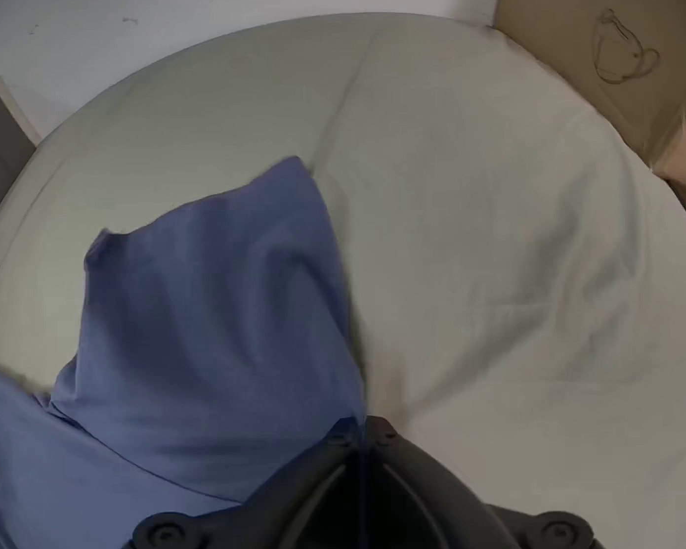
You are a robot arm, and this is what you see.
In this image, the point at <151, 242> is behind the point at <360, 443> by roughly 6.5cm.
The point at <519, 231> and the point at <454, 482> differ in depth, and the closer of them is the point at <454, 482>.
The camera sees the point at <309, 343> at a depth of 11.4cm.
